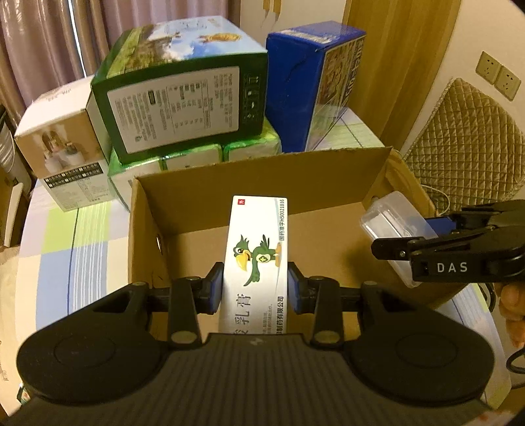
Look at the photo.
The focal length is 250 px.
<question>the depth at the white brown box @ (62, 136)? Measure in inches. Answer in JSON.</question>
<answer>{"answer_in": 9.6}</answer>
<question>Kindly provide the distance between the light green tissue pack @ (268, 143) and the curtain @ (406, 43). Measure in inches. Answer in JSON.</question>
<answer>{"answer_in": 23.5}</answer>
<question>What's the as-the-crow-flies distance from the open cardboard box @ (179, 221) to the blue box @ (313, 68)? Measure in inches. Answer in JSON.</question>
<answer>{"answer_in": 11.0}</answer>
